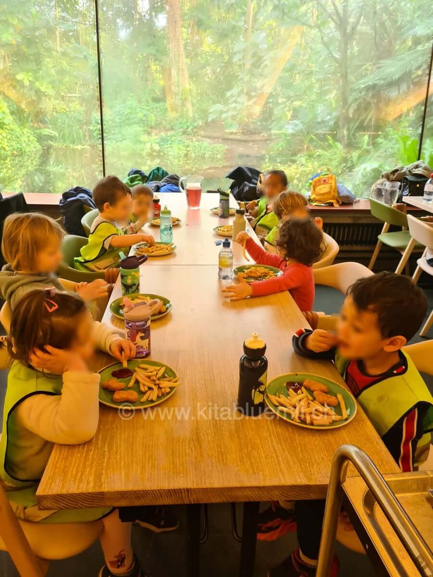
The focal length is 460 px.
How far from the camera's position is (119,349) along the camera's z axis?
4.14ft

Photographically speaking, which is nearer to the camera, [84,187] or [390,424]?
[390,424]

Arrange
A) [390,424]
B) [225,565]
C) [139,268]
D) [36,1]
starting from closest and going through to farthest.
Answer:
[390,424] → [225,565] → [139,268] → [36,1]

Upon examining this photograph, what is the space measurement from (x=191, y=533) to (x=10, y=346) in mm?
610

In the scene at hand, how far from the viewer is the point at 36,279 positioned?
1595 mm

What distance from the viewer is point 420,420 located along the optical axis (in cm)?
111

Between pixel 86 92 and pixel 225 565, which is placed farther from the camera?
pixel 86 92

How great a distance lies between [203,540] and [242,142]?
3.81m

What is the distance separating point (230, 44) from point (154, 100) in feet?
2.80

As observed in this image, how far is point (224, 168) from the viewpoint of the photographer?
4.68 metres

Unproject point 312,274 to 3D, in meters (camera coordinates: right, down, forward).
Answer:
(0.39, -0.06, 1.89)

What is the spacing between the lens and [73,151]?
14.3 ft

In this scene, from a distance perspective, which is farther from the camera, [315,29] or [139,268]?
[315,29]

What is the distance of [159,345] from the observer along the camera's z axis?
1360 millimetres

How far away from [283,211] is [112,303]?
1284 millimetres

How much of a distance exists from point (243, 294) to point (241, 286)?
0.03 metres

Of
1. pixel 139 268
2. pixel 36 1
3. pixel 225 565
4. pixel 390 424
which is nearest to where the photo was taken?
pixel 390 424

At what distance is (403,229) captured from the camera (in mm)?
4160

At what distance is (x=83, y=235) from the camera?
3.59 m

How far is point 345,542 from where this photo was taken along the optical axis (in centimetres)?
112

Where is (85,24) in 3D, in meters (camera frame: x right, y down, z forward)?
(-1.13, -2.29, 4.02)

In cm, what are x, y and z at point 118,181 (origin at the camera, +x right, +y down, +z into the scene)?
(-52, -57, 247)

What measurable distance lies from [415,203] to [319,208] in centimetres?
84
